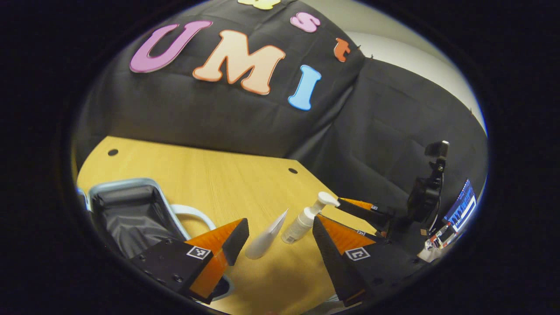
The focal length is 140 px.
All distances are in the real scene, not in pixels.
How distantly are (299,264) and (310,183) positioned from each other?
19.05 inches

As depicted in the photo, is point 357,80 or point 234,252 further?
point 357,80

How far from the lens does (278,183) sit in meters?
0.556

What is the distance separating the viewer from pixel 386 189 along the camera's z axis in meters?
0.763

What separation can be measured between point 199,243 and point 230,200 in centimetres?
30.9

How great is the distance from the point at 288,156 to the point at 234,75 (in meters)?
0.595

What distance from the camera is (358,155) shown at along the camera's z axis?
81.9cm

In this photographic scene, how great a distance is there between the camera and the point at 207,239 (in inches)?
3.05

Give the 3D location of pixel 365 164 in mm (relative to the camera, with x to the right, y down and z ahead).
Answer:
(582, 37, 831)

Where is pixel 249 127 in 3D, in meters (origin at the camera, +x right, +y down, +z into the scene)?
(-0.141, -0.171, 0.614)

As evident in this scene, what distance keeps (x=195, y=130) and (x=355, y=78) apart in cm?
110.0

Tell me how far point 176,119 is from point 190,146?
15.6 cm

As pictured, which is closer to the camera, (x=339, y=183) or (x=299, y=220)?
(x=299, y=220)

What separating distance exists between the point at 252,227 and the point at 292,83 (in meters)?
0.684

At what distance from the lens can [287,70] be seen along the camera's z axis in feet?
1.733

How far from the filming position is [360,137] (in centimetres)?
79.6

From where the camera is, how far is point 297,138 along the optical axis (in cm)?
80.0

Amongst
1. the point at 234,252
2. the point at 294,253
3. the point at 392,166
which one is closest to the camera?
the point at 234,252

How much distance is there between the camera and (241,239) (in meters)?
0.106

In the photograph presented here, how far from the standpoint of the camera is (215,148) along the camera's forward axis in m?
0.587

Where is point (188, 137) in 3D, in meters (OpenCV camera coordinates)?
(-0.381, -0.108, 0.489)

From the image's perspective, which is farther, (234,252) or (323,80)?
(323,80)

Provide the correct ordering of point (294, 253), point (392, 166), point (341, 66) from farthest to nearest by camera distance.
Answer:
1. point (392, 166)
2. point (341, 66)
3. point (294, 253)
